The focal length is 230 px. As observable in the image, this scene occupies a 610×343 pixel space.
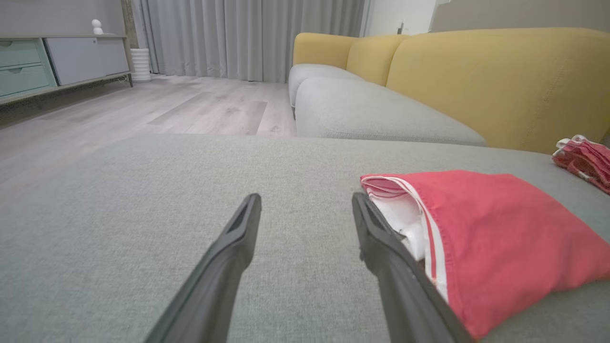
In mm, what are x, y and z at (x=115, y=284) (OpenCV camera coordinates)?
(-140, 75, 166)

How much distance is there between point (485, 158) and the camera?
0.42 meters

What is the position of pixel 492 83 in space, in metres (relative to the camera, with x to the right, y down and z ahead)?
(0.633, -0.338, 0.756)

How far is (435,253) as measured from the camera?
18.0 centimetres

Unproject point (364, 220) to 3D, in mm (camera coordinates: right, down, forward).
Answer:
(23, 14, 88)

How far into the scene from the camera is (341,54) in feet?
8.44

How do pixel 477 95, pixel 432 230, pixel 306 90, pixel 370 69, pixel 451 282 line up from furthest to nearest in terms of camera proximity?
pixel 370 69 → pixel 306 90 → pixel 477 95 → pixel 432 230 → pixel 451 282

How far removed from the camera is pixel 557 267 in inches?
6.94

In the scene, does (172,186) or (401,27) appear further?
(401,27)

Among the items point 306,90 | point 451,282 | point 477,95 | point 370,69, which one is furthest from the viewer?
point 370,69

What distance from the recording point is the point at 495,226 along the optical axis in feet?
0.67

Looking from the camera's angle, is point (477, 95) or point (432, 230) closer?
point (432, 230)

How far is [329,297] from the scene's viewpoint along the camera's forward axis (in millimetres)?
173

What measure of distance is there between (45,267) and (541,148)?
1.04m

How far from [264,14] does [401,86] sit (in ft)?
8.67

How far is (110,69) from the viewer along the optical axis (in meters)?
2.09

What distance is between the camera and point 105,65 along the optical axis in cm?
201.8

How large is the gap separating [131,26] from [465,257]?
362.8 cm

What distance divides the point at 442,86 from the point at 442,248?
108.1 cm

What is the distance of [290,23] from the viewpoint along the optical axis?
10.357ft

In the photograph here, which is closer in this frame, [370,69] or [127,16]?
[370,69]

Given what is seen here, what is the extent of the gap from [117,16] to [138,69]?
575mm

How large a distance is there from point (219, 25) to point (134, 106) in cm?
199.7
